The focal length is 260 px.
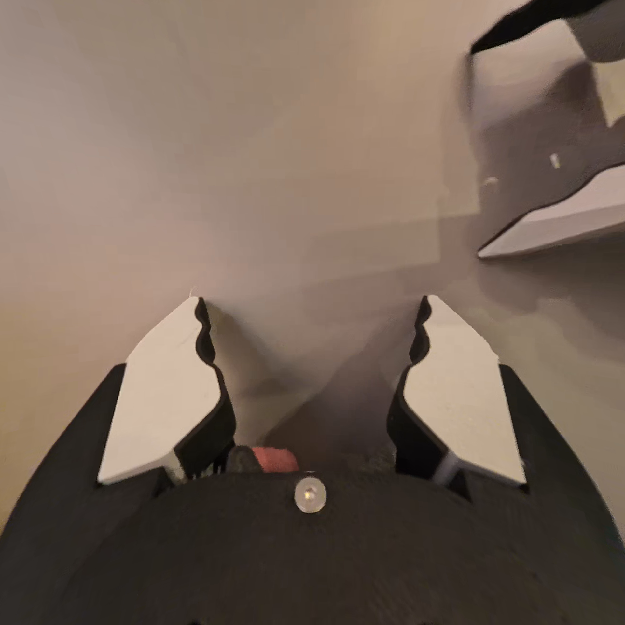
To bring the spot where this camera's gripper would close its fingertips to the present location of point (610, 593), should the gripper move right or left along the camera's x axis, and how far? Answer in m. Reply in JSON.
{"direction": "right", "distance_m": 0.046}

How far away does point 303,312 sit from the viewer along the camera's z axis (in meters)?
0.139

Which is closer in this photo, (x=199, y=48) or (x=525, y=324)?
(x=525, y=324)

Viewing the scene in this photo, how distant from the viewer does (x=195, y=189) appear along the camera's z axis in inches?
5.79

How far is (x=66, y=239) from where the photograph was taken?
14.4 cm

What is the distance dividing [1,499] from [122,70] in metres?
0.240

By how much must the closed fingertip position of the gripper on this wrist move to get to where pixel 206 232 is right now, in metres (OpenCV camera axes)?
(-0.058, -0.033, 0.001)

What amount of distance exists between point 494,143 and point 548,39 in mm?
76

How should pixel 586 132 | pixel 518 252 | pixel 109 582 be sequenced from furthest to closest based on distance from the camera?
pixel 586 132
pixel 518 252
pixel 109 582

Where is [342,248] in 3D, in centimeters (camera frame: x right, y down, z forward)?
(1.6, -3.5, 14.2)

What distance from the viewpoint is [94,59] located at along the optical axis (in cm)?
15.7

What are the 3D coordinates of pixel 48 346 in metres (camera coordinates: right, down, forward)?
(-0.138, 0.018, 0.137)

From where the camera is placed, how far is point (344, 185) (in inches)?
5.78

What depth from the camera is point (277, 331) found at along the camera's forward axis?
0.137 m

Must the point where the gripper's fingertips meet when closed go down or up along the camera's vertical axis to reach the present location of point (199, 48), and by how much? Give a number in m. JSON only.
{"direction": "up", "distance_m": 0.147}

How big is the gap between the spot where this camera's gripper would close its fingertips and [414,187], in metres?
0.082

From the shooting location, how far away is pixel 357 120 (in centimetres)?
15.1

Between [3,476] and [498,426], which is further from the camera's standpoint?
[3,476]

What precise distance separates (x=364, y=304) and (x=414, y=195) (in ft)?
0.223

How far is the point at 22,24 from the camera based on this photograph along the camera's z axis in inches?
6.28

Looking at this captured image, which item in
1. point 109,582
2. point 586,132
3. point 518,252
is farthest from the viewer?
point 586,132

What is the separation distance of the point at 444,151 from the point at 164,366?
17.5cm

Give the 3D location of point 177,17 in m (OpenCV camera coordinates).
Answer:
(-0.082, -0.179, 0.160)

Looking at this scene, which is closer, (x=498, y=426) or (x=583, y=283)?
(x=498, y=426)

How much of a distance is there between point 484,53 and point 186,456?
24.8cm

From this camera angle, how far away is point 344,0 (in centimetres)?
16.0

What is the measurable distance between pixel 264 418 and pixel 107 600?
0.313 feet
